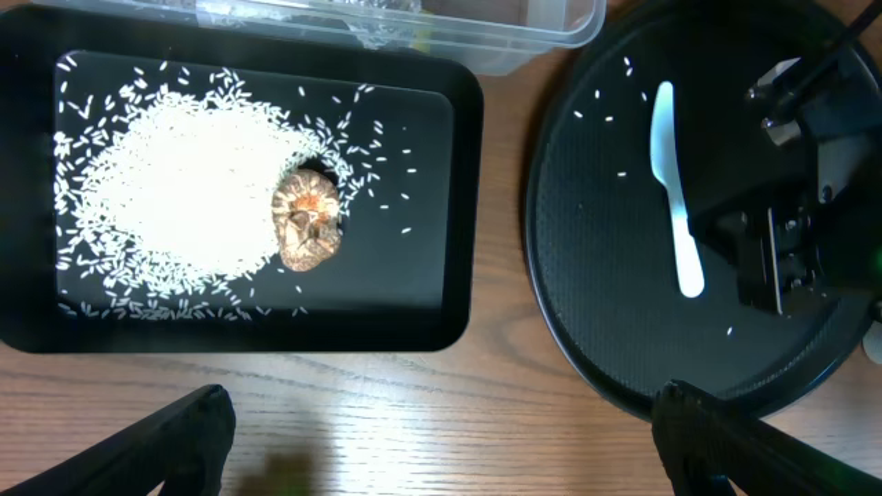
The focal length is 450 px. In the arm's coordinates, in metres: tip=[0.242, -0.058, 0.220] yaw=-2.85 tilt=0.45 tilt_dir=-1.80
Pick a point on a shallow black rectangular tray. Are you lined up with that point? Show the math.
Shallow black rectangular tray: pixel (387, 294)
Spot straight below the gripper: (369, 273)
Error right in the picture ≈ 0.013 m
Error up in the picture ≈ -0.015 m
Picture right, in the arm's axes = (cos(yaw), sin(yaw)) = (cos(-2.85), sin(-2.85)) = (-0.958, -0.287)
Picture up, in the arm's axes = (-sin(yaw), cos(yaw)) = (0.287, -0.958)
Move = error right × picture right + error up × picture up = 0.013 × (-0.958, -0.287) + (-0.015) × (0.287, -0.958) = (-0.017, 0.011) m
New position = tip + move = (0.242, -0.058) + (-0.017, 0.011) = (0.225, -0.047) m
Length of the move = √((-0.017)² + 0.011²) = 0.02025 m
Lined up (within 0.02 m)? 0.02025 ≥ 0.02, so no
